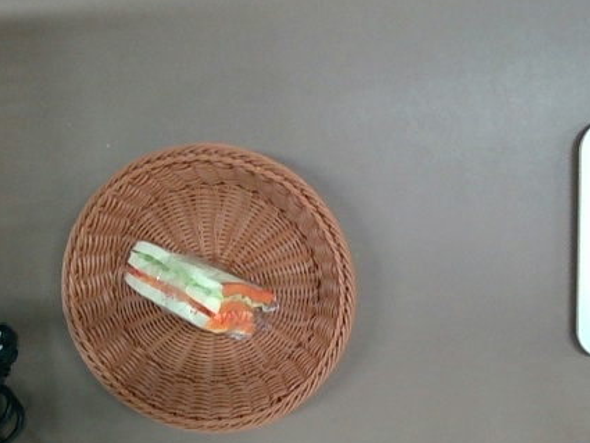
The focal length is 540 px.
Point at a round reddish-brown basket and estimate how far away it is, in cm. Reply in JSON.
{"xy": [289, 217], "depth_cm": 56.5}
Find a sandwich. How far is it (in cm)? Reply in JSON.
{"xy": [200, 289], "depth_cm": 47.7}
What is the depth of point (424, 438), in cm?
63.8
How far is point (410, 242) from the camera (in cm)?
59.3
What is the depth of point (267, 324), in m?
0.59
